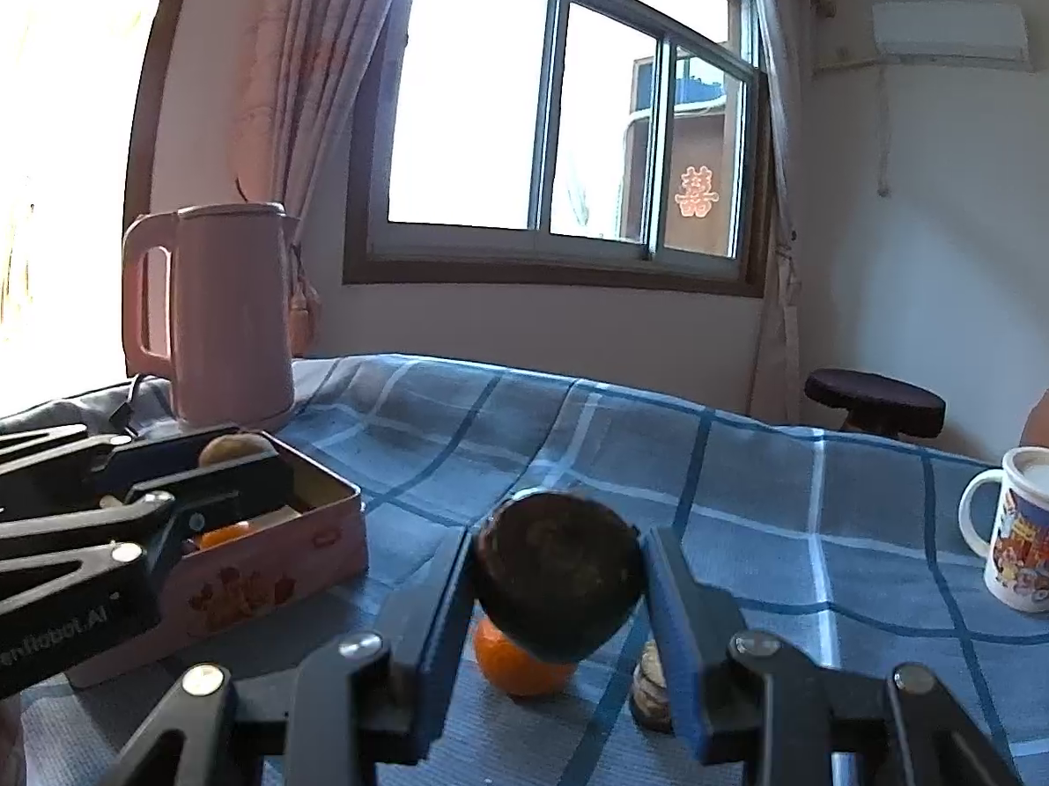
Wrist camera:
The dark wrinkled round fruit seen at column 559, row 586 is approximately 3.7cm in width.
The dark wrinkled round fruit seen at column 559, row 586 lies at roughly 10.6cm from the camera.
